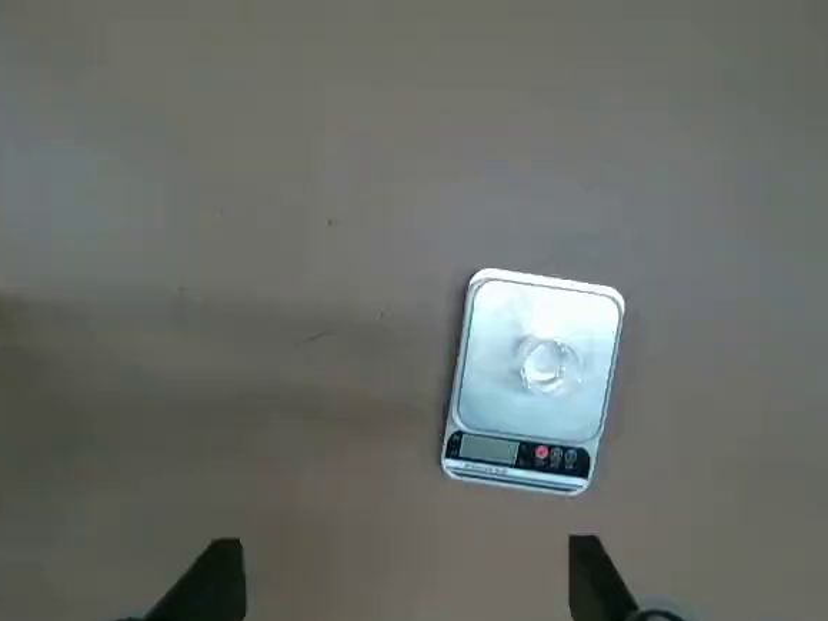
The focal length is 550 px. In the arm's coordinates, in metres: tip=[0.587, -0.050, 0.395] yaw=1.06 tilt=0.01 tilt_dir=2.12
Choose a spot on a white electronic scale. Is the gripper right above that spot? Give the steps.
White electronic scale: at (538, 377)
Going straight down, the gripper lands at: (431, 360)
Error right in the picture ≈ 0.098 m
Error up in the picture ≈ -0.011 m
Picture right, in the arm's axes = (cos(yaw), sin(yaw)) = (cos(1.06), sin(1.06)) = (0.489, 0.872)
Picture up, in the arm's axes = (-sin(yaw), cos(yaw)) = (-0.872, 0.489)
Move = error right * picture right + error up * picture up = 0.098 * (0.489, 0.872) + (-0.011) * (-0.872, 0.489) = (0.058, 0.080) m
New position = tip + move = (0.587, -0.050) + (0.058, 0.080) = (0.645, 0.030) m
Distance to move = sqrt(0.058^2 + 0.080^2) = 0.099 m
Lined up (within 0.02 m)? 0.099 >= 0.02, so no
